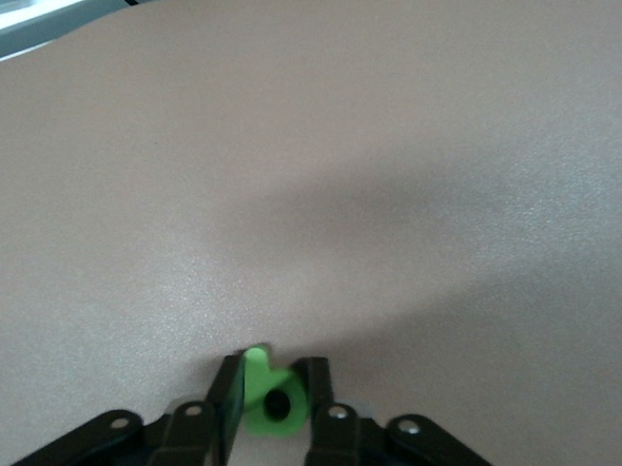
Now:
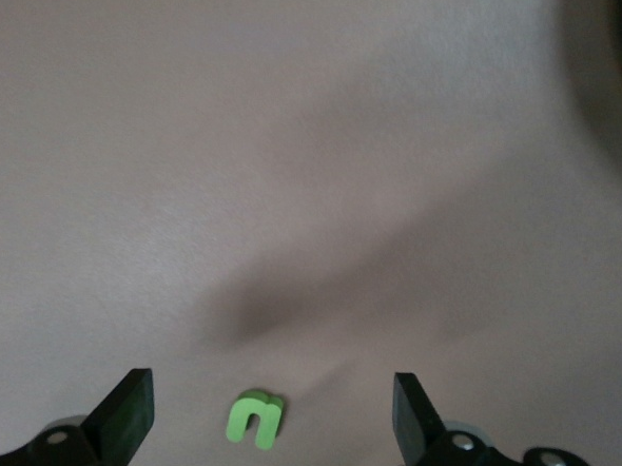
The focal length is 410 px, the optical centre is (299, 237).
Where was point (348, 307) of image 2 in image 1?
out of view
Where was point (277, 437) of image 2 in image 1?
out of view
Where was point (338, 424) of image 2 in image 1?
out of view
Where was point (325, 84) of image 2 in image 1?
out of view
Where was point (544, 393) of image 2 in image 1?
out of view
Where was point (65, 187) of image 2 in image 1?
out of view
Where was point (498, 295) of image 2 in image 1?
out of view
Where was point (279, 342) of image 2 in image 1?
out of view
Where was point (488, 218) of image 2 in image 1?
out of view
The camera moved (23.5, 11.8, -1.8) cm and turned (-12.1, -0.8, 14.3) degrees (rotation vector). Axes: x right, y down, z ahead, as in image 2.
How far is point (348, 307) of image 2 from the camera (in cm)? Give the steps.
In image 1: out of view, so can't triangulate
Estimated depth ≈ 19.1 cm
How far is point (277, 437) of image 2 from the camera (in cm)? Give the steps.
In image 1: out of view, so can't triangulate
Estimated depth ≈ 20.2 cm
